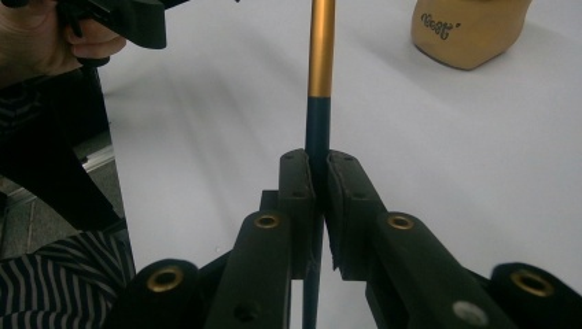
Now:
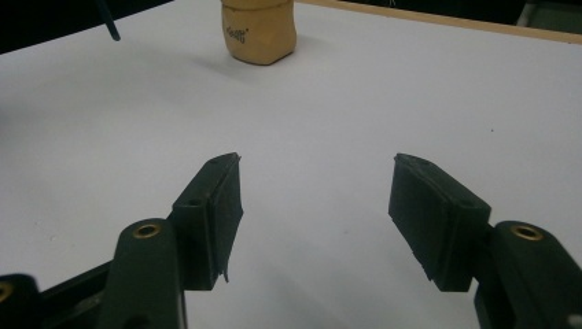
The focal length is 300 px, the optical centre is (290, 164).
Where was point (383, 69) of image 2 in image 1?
out of view
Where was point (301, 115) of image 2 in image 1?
[523, 175]
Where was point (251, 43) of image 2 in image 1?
[457, 41]
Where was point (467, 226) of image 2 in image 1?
on the gripper
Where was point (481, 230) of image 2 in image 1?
on the gripper
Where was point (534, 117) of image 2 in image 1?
out of view
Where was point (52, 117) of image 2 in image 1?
[220, 105]
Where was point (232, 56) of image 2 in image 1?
[416, 47]
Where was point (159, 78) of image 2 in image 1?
hidden
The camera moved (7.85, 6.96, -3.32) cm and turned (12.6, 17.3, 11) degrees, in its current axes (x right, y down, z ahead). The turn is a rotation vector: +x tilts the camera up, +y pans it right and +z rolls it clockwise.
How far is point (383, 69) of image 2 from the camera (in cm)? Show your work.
In image 1: out of view, so can't triangulate
Depth ~ 29.7 cm
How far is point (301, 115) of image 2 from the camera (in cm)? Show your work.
In image 1: (523, 175)
Lens distortion: small
Without the rotation = (523, 175) rotated by (-12.6, -17.3, -11) degrees = (409, 205)
Disparity in x = 409 - 301 = 108 px
Pixels from centre = 409 - 290 = 119 px
Depth = (focal length * move right - pixels from centre * move ahead) / disparity = (300 * 7.85 - 119 * (-3.32)) / 108 = (2355 - (-395.08)) / 108 = 2750.08 / 108 = 25.5 cm
